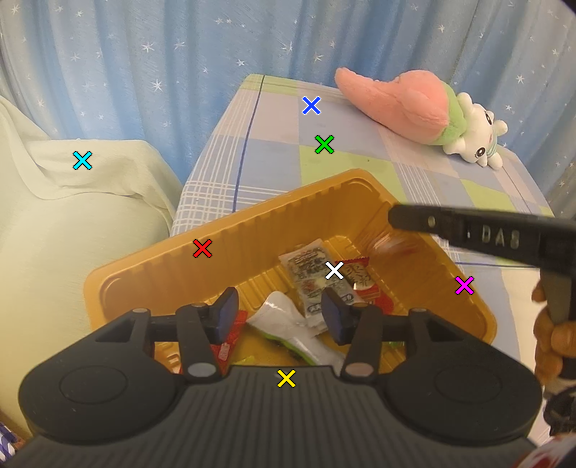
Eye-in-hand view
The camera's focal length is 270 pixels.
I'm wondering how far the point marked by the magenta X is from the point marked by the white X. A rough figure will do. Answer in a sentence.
It comes to 12 centimetres.
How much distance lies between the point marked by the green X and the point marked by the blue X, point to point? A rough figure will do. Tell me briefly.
13 centimetres or so.
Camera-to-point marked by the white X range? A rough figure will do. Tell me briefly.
About 22 centimetres.
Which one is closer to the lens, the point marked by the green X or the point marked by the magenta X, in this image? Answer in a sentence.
Pretty sure it's the point marked by the magenta X.
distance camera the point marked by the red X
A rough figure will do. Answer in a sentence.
I'd say 19 centimetres.
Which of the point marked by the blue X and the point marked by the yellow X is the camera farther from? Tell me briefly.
Farther: the point marked by the blue X
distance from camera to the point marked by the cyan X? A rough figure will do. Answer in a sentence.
It's roughly 60 centimetres from the lens.
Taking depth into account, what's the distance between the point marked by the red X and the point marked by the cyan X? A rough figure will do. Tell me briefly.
Just about 69 centimetres.
